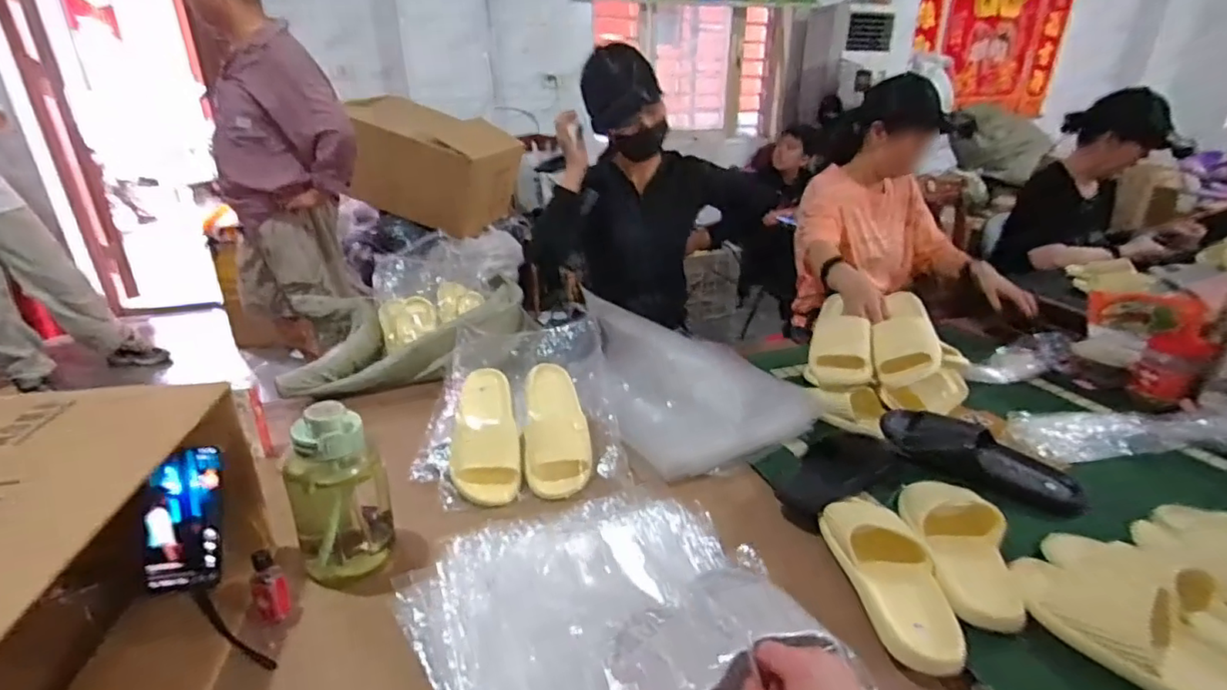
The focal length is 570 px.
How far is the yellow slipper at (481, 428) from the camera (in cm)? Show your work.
Edges: (482, 368), (487, 507)
Real size across the line of sight ≈ 21.8 cm
Size in pixels = √((487 − 482)² + (507 − 368)²) = 139 px
Depth = focal length × real size / size in pixels = 570 × 21.8 / 139 = 89.4 cm
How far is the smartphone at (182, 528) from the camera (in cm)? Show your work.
Edges: (182, 449), (182, 590)
Real size across the line of sight ≈ 16.2 cm
Size in pixels = 590 − 449 = 141 px
Depth = focal length × real size / size in pixels = 570 × 16.2 / 141 = 65.5 cm
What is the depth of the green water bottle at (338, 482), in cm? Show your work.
Edges: (316, 403), (360, 578)
Real size across the line of sight ≈ 21.5 cm
Size in pixels = √((360 − 316)² + (578 − 403)²) = 180 px
Depth = focal length × real size / size in pixels = 570 × 21.5 / 180 = 68.1 cm
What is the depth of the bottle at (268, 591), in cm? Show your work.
Edges: (260, 549), (279, 623)
Real size across the line of sight ≈ 8.4 cm
Size in pixels = √((279 − 260)² + (623 − 549)²) = 76 px
Depth = focal length × real size / size in pixels = 570 × 8.4 / 76 = 63.0 cm
